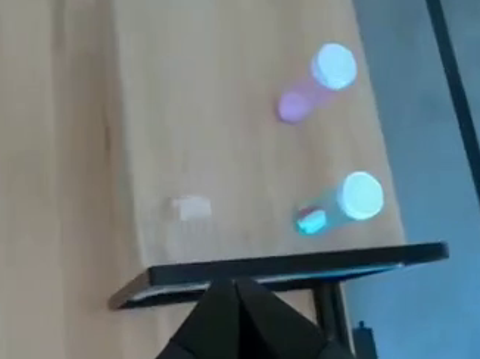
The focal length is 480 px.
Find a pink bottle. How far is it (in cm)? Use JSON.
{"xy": [333, 69], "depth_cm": 29.1}
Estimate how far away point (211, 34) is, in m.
0.34
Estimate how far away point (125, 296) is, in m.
0.34
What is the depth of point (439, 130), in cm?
172.5
